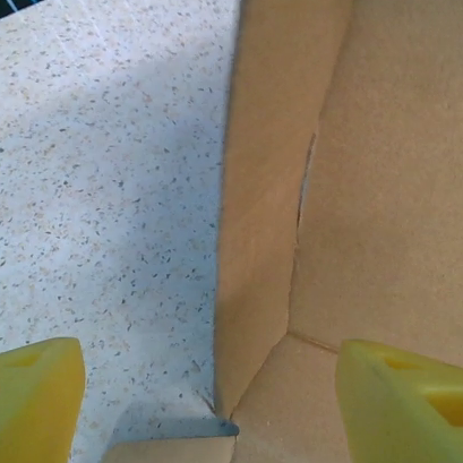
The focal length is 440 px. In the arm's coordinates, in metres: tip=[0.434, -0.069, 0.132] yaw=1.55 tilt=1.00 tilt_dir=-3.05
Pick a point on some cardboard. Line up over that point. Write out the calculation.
Cardboard: pixel (392, 214)
Going straight down, the gripper lands at: (257, 406)
Gap right in the image ≈ 0.051 m
Gap up in the image ≈ 0.045 m
Image right, in the arm's axes = (cos(yaw), sin(yaw)) = (cos(1.55), sin(1.55)) = (0.021, 1.000)
Image up, in the arm's axes = (-sin(yaw), cos(yaw)) = (-1.000, 0.021)
Move = gap right × image right + gap up × image up = 0.051 × (0.021, 1.000) + 0.045 × (-1.000, 0.021) = (-0.044, 0.052) m
Target = tip + move = (0.434, -0.069) + (-0.044, 0.052) = (0.390, -0.017) m
Distance to move = √((-0.044)² + 0.052²) = 0.068 m
Lined up before moving (within 0.02 m)? 0.068 ≥ 0.02, so no
